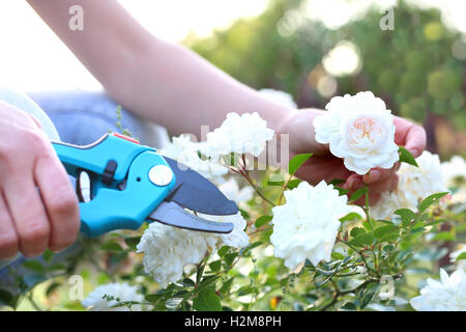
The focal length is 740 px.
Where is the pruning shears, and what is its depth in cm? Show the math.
Location: (139, 188)
Edge pixels: (62, 163), (234, 213)
Size in pixels = √((234 − 62)² + (213 − 163)²) = 179 px
True size ≈ 12.3 cm
Depth = focal length × true size / size in pixels = 740 × 12.3 / 179 = 50.8 cm
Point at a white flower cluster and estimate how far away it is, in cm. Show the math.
Location: (184, 246)
Edge pixels: (143, 259), (244, 227)
Size in pixels = √((244 − 143)² + (259 − 227)²) = 106 px
True size ≈ 7.8 cm
Depth = focal length × true size / size in pixels = 740 × 7.8 / 106 = 54.5 cm
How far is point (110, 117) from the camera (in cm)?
79.5
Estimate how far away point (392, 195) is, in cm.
62.5
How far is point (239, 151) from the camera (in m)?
0.555
